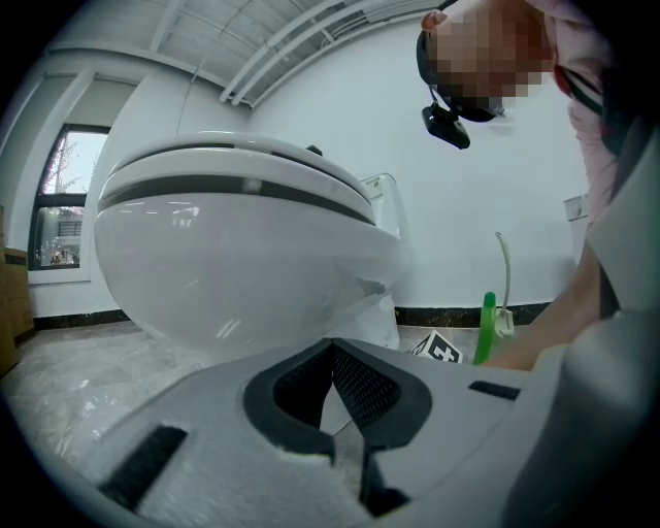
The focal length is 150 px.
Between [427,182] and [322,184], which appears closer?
[322,184]

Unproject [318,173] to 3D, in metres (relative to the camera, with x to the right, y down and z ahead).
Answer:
(-0.010, -0.082, 0.131)

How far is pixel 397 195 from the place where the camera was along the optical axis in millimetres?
462

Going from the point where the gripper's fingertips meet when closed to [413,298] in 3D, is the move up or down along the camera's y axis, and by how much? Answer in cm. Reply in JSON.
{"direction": "down", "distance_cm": 12.0}

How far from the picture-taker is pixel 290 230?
0.403ft

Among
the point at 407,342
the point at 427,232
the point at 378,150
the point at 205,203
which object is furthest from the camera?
the point at 378,150

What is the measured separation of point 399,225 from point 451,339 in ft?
1.765

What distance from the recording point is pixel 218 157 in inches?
3.12

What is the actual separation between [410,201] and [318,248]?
73.8 centimetres

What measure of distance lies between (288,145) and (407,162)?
32.44 inches

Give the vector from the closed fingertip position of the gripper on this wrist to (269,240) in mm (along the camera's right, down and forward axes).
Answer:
(-53, -70, 2)

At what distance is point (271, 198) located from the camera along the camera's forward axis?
110 mm

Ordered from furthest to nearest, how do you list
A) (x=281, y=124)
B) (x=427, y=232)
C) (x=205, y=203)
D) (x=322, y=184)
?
(x=281, y=124)
(x=427, y=232)
(x=322, y=184)
(x=205, y=203)

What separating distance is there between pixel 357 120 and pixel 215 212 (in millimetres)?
1167

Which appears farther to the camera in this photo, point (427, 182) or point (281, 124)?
point (281, 124)

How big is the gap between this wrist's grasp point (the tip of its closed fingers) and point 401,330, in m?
0.719

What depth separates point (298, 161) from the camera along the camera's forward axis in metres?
0.122

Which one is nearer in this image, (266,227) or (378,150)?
(266,227)

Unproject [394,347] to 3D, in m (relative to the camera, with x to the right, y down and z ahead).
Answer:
(0.248, 0.320, 0.525)

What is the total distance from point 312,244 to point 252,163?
8.3 cm

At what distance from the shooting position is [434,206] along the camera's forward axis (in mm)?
626

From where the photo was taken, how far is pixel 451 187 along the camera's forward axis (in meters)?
0.572

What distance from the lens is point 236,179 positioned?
0.090 metres

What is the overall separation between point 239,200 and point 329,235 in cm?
8.8

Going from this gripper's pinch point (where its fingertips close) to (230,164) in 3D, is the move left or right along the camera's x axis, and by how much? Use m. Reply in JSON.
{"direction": "left", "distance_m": 0.075}

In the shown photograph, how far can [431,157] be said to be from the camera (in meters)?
0.601

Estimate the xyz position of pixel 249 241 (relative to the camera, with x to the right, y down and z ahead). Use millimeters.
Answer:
(-57, -15, 103)
